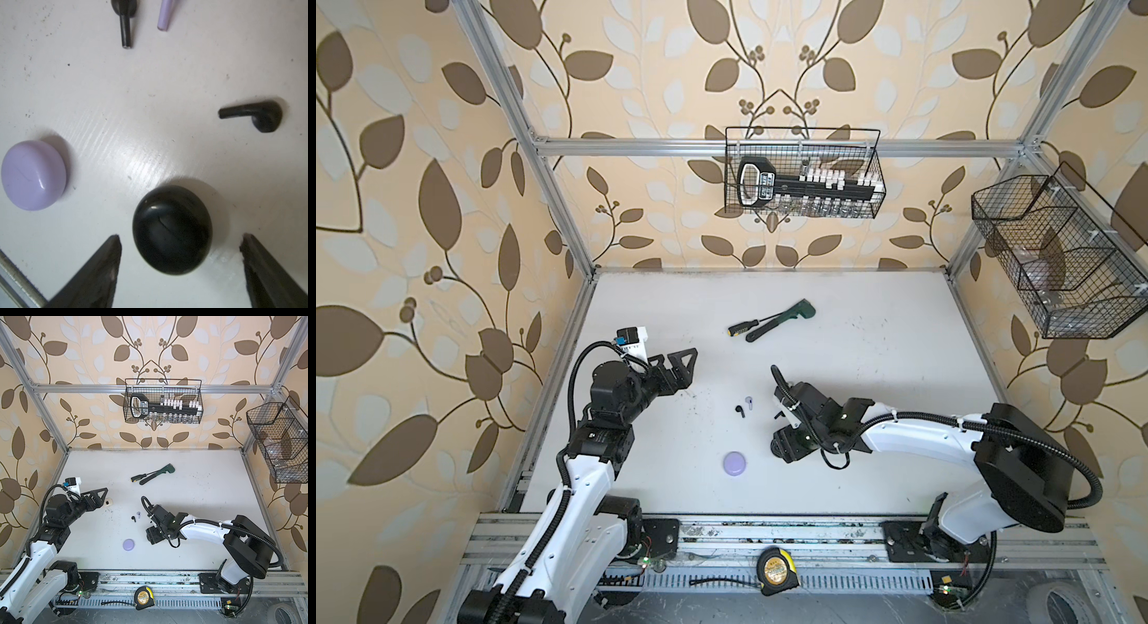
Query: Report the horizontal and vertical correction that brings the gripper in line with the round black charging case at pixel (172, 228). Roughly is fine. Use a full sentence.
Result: In the wrist camera view, aligning the jaws with the round black charging case at pixel (172, 228) takes a move of 4 mm left and 2 mm up.
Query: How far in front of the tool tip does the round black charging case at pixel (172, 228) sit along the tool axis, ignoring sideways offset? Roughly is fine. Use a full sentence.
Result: Looking down the gripper's axis, the fingertips are behind the round black charging case at pixel (172, 228) by 8 mm.
